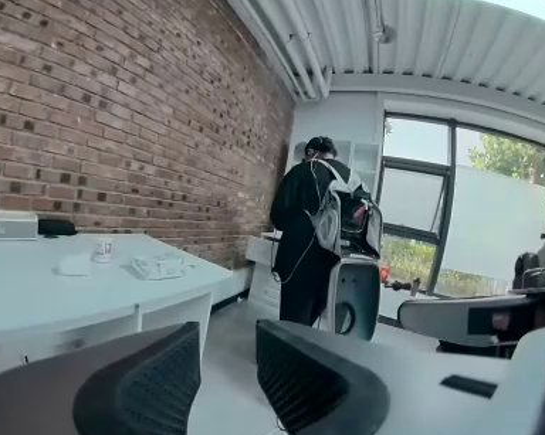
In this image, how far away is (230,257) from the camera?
6.364 ft

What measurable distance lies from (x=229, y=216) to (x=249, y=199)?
343 mm

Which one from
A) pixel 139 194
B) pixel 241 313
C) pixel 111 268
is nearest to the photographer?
pixel 111 268

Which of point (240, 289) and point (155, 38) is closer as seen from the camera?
point (155, 38)

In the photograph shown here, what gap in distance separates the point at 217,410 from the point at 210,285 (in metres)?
0.79

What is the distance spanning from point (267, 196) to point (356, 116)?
1.52m

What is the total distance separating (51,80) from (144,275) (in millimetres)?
835

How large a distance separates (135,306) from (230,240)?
151.1cm

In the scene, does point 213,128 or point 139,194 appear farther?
point 213,128

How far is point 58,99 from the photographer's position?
1.668 feet

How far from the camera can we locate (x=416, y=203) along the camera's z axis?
2.55m

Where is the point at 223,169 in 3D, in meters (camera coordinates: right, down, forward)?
(-0.369, -0.375, 1.595)

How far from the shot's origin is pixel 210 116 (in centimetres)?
134.5

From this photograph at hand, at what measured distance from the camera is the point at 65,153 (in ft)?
1.93

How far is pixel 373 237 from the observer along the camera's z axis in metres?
1.10

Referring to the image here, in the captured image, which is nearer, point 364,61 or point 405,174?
point 364,61

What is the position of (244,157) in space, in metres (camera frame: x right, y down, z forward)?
(-0.235, -0.531, 1.851)

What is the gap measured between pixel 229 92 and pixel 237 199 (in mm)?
878

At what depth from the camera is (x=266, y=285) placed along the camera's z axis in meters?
2.10

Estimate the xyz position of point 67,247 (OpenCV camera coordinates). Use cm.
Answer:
(-65.6, 9.8, 49.8)

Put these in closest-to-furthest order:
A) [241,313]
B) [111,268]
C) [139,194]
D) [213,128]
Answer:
[111,268]
[139,194]
[213,128]
[241,313]

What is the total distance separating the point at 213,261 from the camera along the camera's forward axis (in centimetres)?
170.0

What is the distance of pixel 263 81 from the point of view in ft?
6.27
